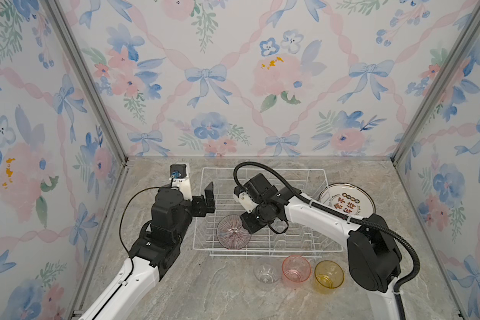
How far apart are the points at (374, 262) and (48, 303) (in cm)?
84.9
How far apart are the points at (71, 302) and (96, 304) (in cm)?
56.1
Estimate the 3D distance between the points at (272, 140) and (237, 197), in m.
0.421
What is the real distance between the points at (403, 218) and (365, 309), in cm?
38.4
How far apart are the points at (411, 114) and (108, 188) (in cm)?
122.7
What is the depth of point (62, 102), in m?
0.868
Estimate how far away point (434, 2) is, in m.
0.807
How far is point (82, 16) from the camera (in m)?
0.832
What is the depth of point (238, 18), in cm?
84.9
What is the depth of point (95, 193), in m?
1.065
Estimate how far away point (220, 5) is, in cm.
82.2
